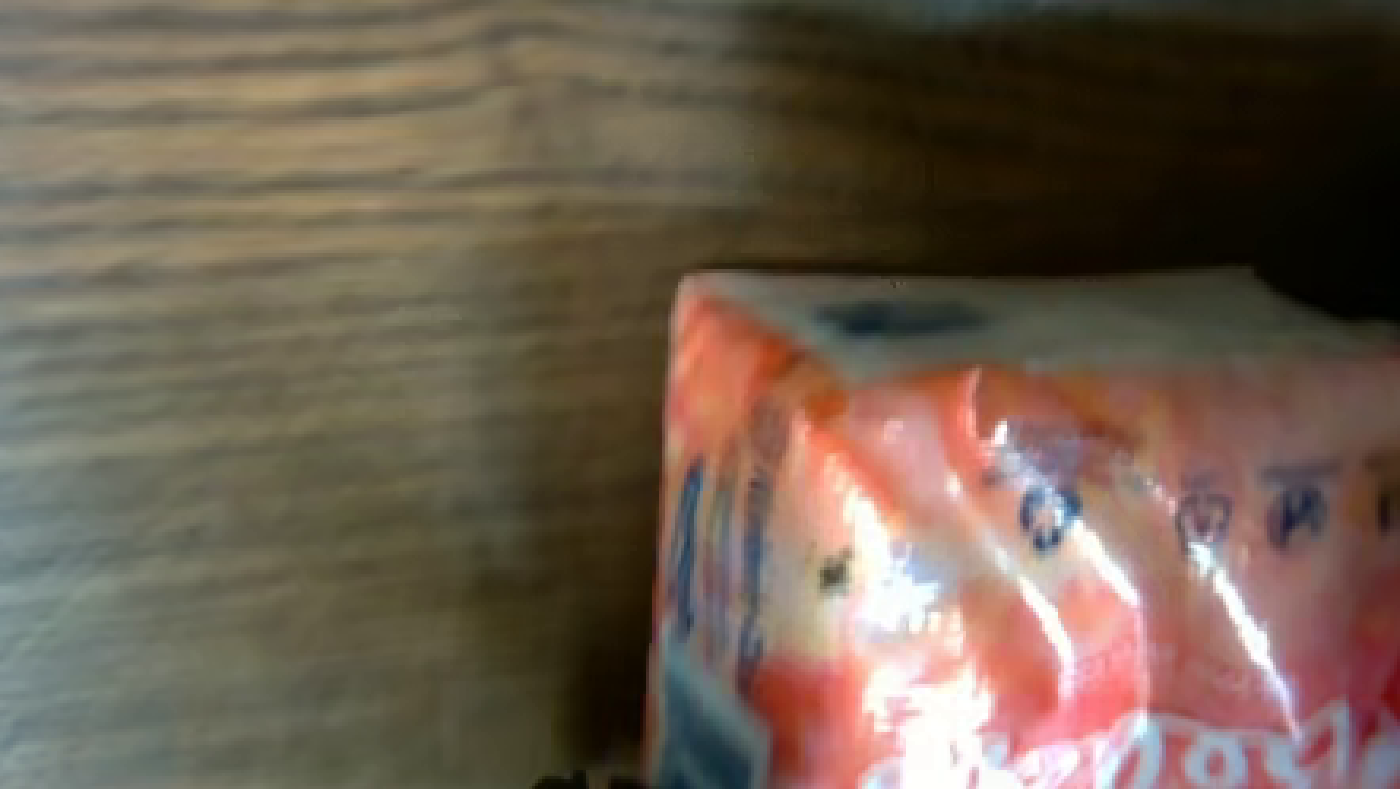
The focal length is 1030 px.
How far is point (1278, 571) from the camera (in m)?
0.07
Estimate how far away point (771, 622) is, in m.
0.07
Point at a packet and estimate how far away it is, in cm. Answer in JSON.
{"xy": [1062, 505], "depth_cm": 6.8}
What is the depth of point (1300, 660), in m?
0.08
